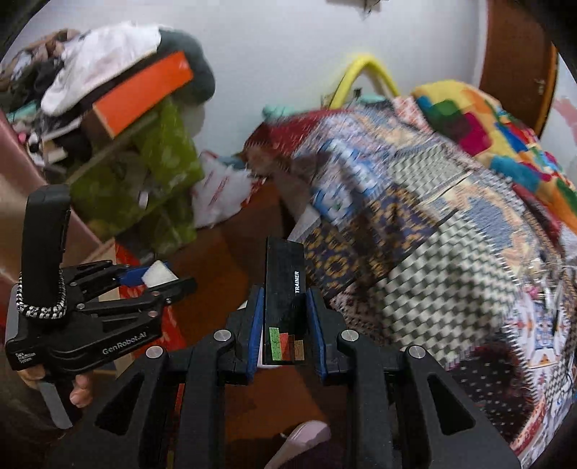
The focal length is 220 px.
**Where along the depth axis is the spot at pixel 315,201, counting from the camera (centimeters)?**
36.8

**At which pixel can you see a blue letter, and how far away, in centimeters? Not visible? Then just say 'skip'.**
skip

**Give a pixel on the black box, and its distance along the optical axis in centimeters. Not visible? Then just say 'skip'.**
285,299, 11.7 cm

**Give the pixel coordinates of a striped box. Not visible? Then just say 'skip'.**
skip

